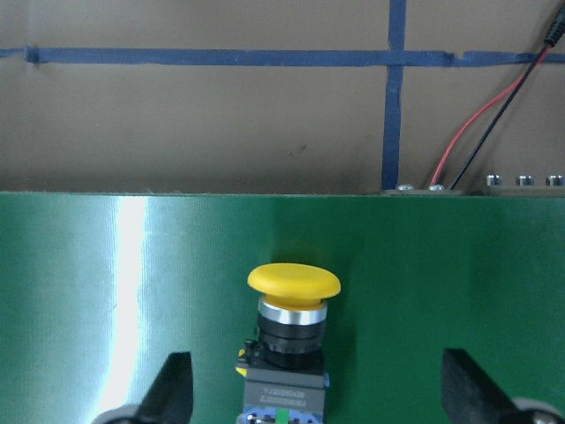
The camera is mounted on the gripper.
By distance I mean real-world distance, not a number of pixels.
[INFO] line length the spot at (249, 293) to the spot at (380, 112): 141 mm
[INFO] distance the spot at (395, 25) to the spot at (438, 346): 190 mm
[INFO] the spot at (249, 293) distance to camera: 196 mm
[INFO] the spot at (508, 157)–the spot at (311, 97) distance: 128 mm
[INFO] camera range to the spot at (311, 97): 260 mm
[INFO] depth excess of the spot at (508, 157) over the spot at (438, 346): 62 mm
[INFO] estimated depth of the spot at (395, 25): 255 mm
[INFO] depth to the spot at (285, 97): 261 mm
